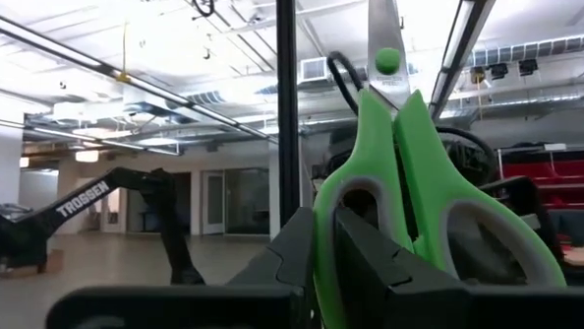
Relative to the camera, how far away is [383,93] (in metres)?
0.116

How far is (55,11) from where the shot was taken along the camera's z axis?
112.57 inches

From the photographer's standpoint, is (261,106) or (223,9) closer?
(223,9)

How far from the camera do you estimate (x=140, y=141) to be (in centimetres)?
556.7

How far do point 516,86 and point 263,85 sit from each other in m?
3.242

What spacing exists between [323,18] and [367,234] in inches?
136.07

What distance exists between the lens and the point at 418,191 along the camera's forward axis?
0.344 ft

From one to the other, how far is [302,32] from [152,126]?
326.7 cm

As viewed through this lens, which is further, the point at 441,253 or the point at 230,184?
the point at 230,184

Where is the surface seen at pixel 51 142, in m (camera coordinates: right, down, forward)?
(-4.034, -0.371, 5.260)

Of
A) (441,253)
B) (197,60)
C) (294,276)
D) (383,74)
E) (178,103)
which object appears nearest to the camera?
(294,276)

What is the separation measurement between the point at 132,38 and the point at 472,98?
4.335m

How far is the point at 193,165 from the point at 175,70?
6.912ft

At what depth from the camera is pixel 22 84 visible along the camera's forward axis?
394.8 centimetres

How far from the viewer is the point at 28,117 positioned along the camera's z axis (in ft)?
15.111

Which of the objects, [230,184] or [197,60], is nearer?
[197,60]

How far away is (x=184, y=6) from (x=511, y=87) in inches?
158.22

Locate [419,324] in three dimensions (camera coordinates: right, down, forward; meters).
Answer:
(0.019, 0.024, 0.047)

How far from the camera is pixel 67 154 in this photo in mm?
5352

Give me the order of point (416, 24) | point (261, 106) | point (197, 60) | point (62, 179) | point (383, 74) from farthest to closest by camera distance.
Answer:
point (62, 179) → point (261, 106) → point (197, 60) → point (416, 24) → point (383, 74)

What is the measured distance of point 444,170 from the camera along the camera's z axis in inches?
4.18

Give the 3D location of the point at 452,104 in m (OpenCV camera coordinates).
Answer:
(2.297, -0.851, 4.533)

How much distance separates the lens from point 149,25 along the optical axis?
310.9 centimetres
